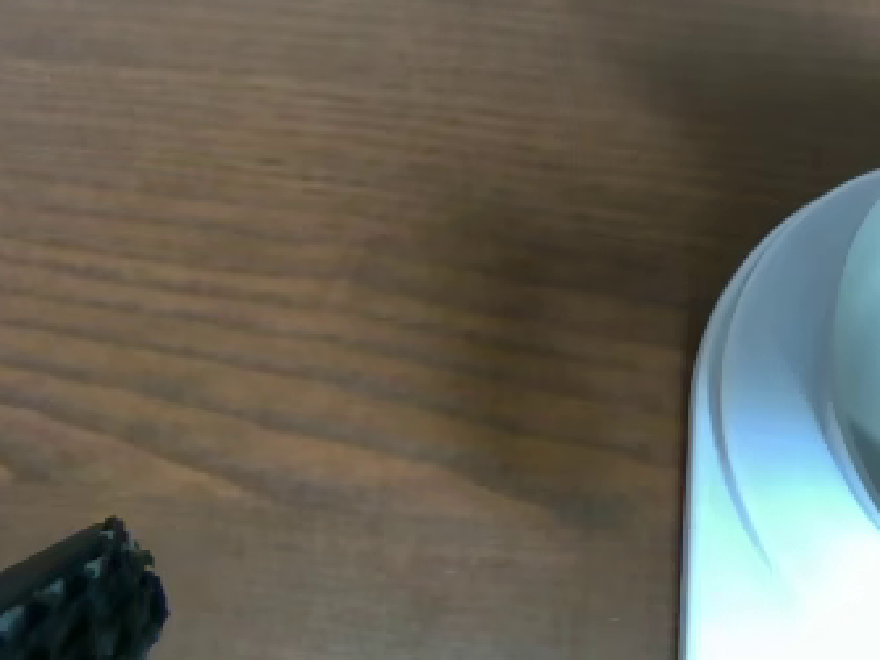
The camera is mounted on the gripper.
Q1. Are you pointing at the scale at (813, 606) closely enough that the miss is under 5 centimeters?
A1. no

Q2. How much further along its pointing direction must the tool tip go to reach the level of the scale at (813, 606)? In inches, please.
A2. About 3.3 inches, forward only.

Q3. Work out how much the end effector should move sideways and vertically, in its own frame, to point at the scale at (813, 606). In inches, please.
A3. It's 2.5 inches right and 3.6 inches down in the gripper's frame.

